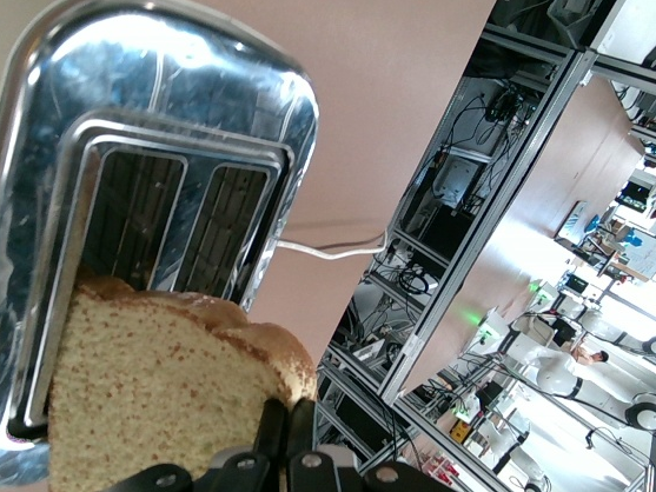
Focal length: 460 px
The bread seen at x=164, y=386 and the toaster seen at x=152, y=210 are 8.2 cm apart.
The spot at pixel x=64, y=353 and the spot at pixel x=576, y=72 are 127.6 cm apart.
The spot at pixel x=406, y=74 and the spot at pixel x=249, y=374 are 52.6 cm apart.
